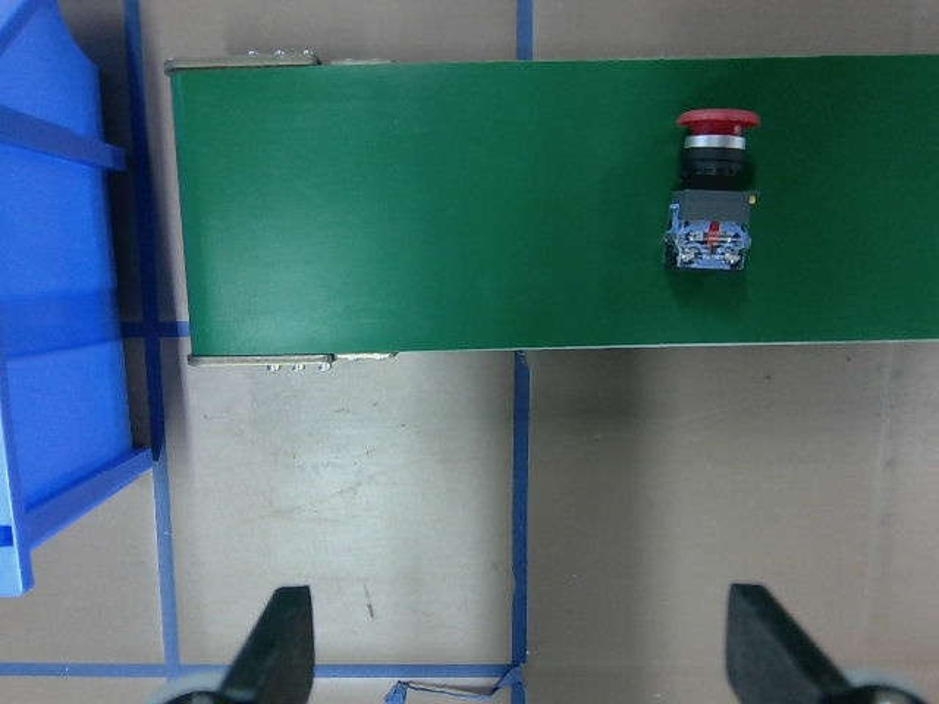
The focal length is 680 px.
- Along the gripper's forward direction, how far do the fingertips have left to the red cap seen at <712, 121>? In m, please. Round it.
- 0.20 metres.
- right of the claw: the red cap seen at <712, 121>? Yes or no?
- Yes.
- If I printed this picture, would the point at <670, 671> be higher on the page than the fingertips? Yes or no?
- No.
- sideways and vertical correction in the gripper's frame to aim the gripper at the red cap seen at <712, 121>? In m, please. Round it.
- Right 0.11 metres, up 0.15 metres.
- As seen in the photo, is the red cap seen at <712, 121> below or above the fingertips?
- Above.
